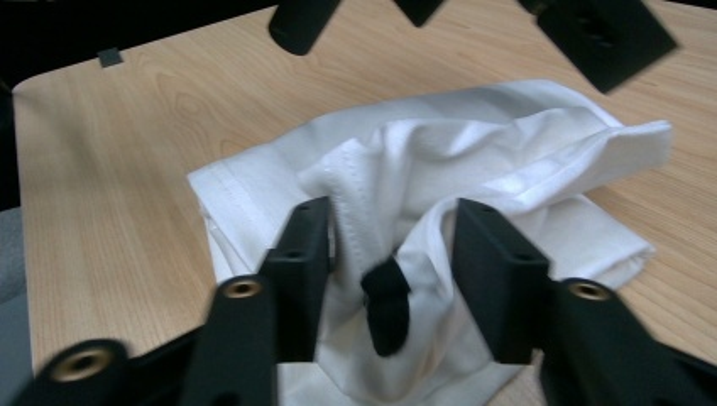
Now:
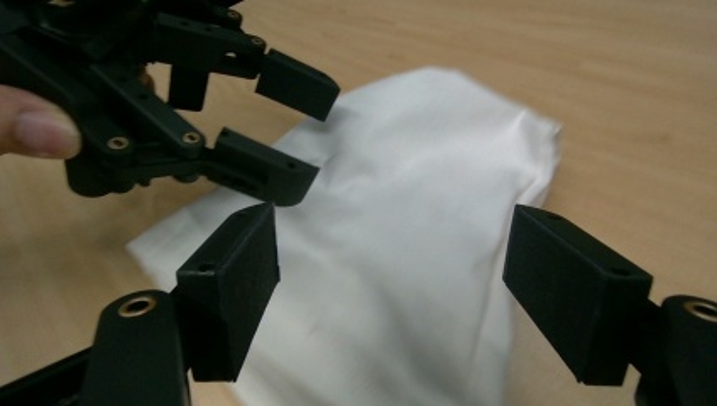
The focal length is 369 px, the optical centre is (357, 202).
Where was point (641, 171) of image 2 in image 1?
[712, 190]
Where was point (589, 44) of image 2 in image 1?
[668, 69]
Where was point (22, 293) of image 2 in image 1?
[98, 202]
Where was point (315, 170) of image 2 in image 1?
moved
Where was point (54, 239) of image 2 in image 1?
[130, 163]
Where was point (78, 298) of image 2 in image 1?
[145, 214]
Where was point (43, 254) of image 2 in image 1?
[119, 174]
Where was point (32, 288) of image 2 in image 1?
[107, 199]
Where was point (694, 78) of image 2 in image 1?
out of view
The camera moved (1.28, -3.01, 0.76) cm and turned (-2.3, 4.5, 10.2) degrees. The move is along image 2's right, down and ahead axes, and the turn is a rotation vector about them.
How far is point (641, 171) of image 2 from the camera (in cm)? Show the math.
In image 1: (712, 190)
Lens distortion: small
Without the rotation = (712, 190) rotated by (2.3, -4.5, -10.2) degrees = (653, 120)
Disparity in y = 120 − 171 = -51 px
Pixels from centre = 120 − 202 = -82 px
Depth = (focal length × move down − pixels from centre × move ahead) / disparity = (369 × (-3.01) − (-82) × 0.76) / (-51) = (-1110.69 − (-62.32)) / (-51) = -1048.37 / (-51) = 20.6 cm
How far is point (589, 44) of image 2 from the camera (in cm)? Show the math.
In image 1: (668, 69)
Lens distortion: small
Without the rotation = (668, 69) rotated by (2.3, -4.5, -10.2) degrees = (599, 12)
Disparity in y = 12 − 44 = -32 px
Pixels from centre = 12 − 202 = -190 px
Depth = (focal length × move down − pixels from centre × move ahead) / disparity = (369 × (-3.01) − (-190) × 0.76) / (-32) = (-1110.69 − (-144.4)) / (-32) = -966.29 / (-32) = 30.2 cm
